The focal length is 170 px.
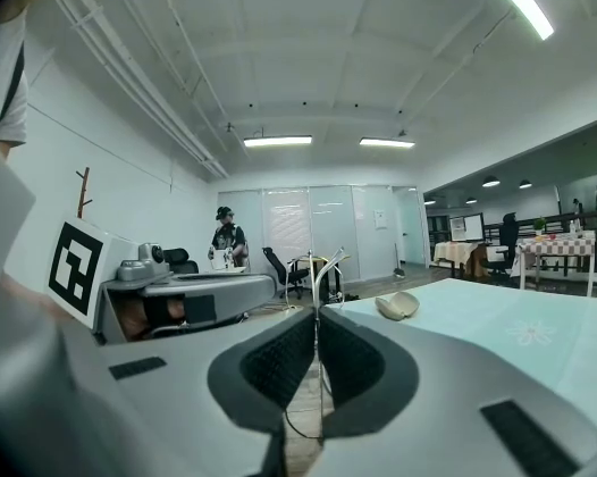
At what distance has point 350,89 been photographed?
2.31 meters

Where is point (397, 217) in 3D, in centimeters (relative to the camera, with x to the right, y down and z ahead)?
(289.4, -59.0, 448.0)

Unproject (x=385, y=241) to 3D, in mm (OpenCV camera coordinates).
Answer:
(2075, 89, 3795)

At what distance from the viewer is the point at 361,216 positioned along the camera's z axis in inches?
149.99

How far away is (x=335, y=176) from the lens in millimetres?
3848

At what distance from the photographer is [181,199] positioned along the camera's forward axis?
273.8cm

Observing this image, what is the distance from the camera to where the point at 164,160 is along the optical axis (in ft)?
7.30

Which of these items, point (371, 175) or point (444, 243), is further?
point (371, 175)

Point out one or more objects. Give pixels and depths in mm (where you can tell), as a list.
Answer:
- cloth (398, 304): 593 mm
- person (225, 235)

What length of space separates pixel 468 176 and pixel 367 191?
2.34 meters

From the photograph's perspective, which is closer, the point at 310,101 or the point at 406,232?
the point at 310,101

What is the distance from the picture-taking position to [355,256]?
375.7 cm

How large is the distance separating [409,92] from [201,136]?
4.21 metres

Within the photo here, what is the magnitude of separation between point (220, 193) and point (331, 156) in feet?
9.23

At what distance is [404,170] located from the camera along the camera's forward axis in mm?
3900

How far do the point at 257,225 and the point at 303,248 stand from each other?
3.745 ft

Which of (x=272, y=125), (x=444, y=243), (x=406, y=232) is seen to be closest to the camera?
(x=444, y=243)

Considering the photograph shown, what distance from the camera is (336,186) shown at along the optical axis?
383.3 centimetres
